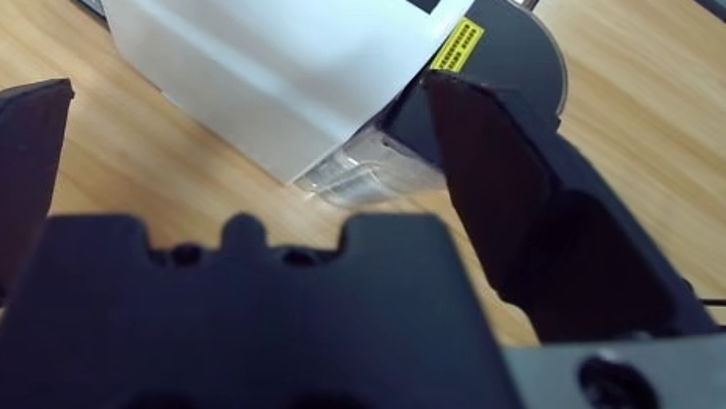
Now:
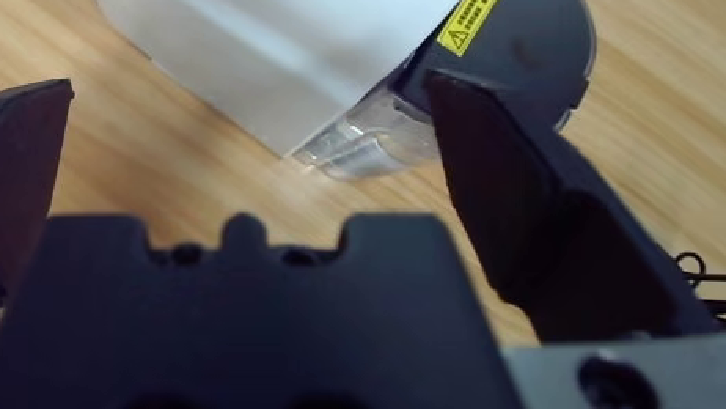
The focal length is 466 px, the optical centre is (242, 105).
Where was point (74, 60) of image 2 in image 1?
[89, 91]
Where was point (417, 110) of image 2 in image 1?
[403, 147]
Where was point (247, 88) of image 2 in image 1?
[251, 121]
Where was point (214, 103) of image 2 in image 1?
[220, 132]
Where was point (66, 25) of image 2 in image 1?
[83, 60]
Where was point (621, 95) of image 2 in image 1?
[611, 124]
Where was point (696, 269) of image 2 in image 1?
hidden
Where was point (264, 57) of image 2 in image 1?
[266, 95]
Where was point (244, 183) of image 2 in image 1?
[248, 209]
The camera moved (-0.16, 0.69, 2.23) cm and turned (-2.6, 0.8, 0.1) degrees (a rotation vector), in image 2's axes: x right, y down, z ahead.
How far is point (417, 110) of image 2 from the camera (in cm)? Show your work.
In image 1: (403, 147)
Lens distortion: small
With the camera's turn undone = (403, 147) rotated by (2.6, -0.8, -0.1) degrees = (395, 125)
Disparity in x = 395 - 417 = -22 px
Pixels from centre = 395 - 242 = 153 px
Depth = (focal length · move right - pixels from centre · move ahead) / disparity = (466 · (-0.16) - 153 · 2.23) / (-22) = (-74.56 - 341.19) / (-22) = -415.75 / (-22) = 18.9 cm
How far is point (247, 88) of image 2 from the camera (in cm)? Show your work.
In image 1: (251, 121)
Lens distortion: small
With the camera's turn undone = (251, 121) rotated by (2.6, -0.8, -0.1) degrees = (244, 100)
Disparity in y = 100 - 88 = 12 px
Pixels from centre = 100 - 105 = -5 px
Depth = (focal length · move down - pixels from centre · move ahead) / disparity = (466 · 0.69 - (-5) · 2.23) / 12 = (321.54 - (-11.15)) / 12 = 332.69 / 12 = 27.7 cm
